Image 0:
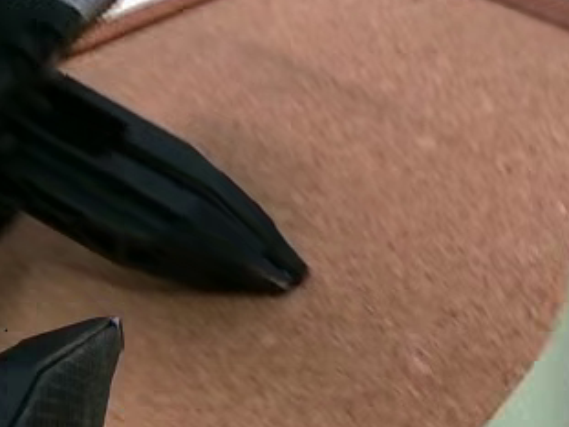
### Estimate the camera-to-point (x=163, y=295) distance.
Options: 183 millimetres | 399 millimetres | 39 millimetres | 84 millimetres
183 millimetres

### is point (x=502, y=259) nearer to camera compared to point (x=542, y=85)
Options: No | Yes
Yes

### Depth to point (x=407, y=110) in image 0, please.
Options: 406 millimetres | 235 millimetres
235 millimetres

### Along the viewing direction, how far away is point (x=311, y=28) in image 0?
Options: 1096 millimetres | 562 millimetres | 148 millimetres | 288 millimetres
288 millimetres

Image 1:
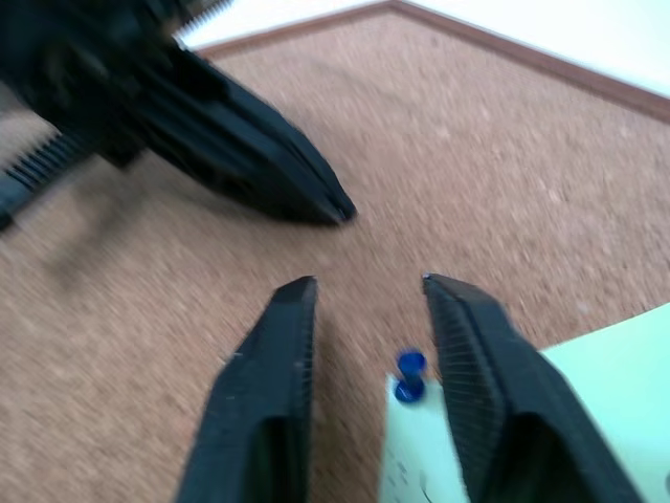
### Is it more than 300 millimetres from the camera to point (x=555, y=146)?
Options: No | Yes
No

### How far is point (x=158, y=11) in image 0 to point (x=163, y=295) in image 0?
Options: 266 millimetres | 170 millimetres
170 millimetres

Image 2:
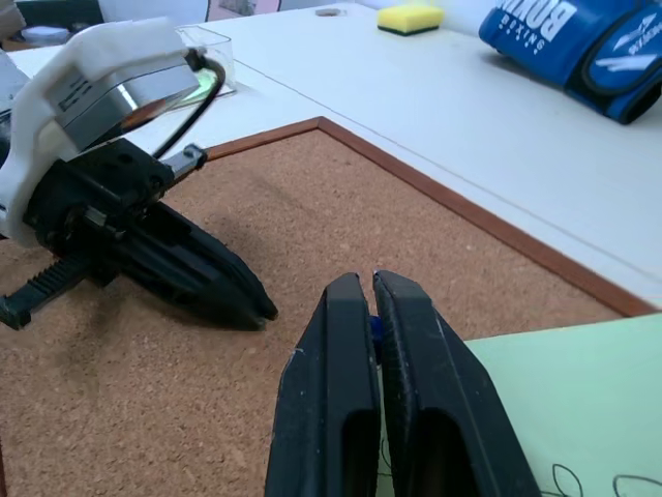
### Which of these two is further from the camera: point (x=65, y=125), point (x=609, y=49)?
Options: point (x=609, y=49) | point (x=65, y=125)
point (x=609, y=49)

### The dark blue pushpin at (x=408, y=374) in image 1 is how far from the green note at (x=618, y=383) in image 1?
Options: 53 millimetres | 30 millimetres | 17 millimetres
53 millimetres

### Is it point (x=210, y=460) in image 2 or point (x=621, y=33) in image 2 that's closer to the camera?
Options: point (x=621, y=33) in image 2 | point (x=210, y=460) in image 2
point (x=210, y=460) in image 2

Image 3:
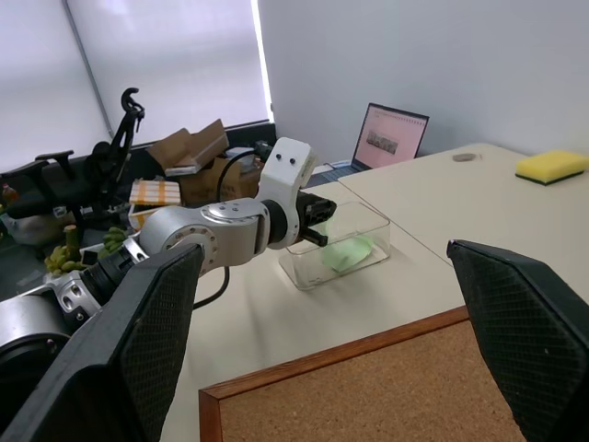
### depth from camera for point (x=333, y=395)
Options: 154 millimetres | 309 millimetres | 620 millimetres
309 millimetres

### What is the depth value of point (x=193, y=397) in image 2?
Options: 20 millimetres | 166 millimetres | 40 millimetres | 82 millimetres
166 millimetres

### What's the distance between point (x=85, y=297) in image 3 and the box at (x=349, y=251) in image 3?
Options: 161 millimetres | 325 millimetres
325 millimetres

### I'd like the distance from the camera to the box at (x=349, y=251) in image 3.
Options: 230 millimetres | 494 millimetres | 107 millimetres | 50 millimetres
494 millimetres

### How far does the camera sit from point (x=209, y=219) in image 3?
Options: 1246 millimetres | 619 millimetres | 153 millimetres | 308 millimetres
308 millimetres

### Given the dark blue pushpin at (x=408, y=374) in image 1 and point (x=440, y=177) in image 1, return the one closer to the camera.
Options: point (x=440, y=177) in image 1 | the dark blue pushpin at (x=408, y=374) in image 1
the dark blue pushpin at (x=408, y=374) in image 1

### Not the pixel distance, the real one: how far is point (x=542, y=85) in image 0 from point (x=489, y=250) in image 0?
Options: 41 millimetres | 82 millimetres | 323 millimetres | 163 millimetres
82 millimetres

